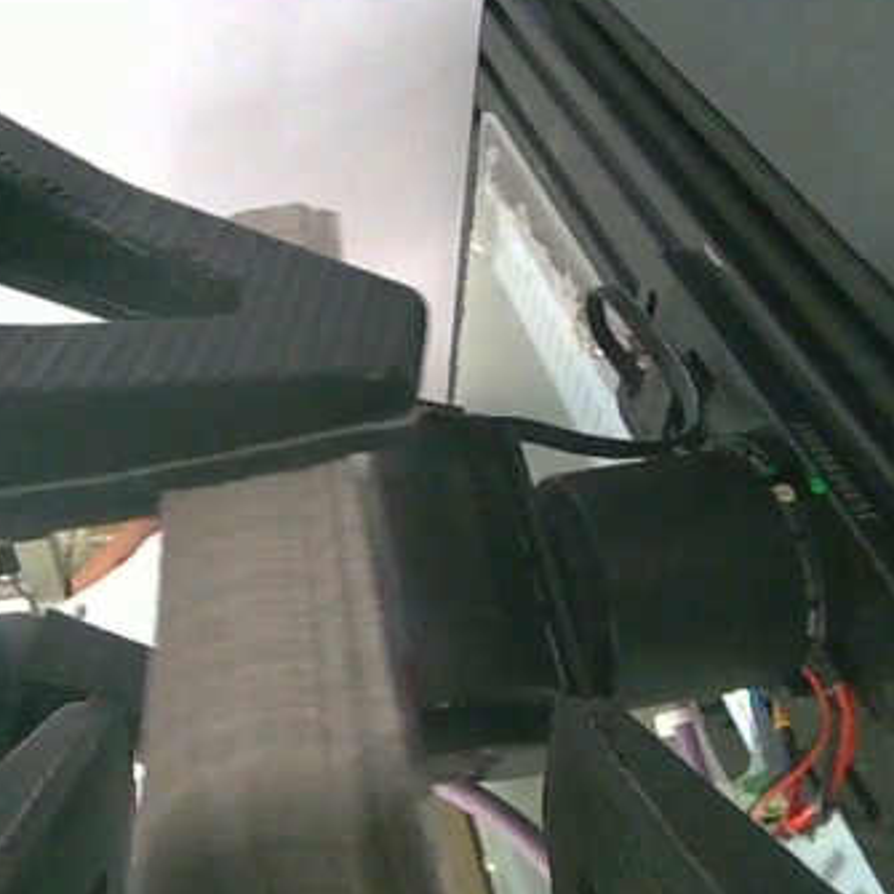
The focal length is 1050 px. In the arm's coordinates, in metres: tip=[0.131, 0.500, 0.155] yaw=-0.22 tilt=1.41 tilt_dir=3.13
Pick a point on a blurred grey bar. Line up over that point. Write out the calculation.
Blurred grey bar: at (268, 761)
Where the gripper would land: (339, 753)
Gap right in the image ≈ 0.014 m (measured parallel to the ground, though from here the point appears left of the landing spot)
Gap up in the image ≈ 0.023 m
Image right, in the arm's axes = (cos(yaw), sin(yaw)) = (cos(-0.22), sin(-0.22)) = (0.976, -0.218)
Image up, in the arm's axes = (-sin(yaw), cos(yaw)) = (0.218, 0.976)
Move = gap right × image right + gap up × image up = 0.014 × (0.976, -0.218) + 0.023 × (0.218, 0.976) = (0.019, 0.019) m
Goal = tip + move = (0.131, 0.500) + (0.019, 0.019) = (0.150, 0.519) m
Distance to move = √(0.019² + 0.019²) = 0.027 m
Already lined up (within 0.02 m)? 0.027 ≥ 0.02, so no
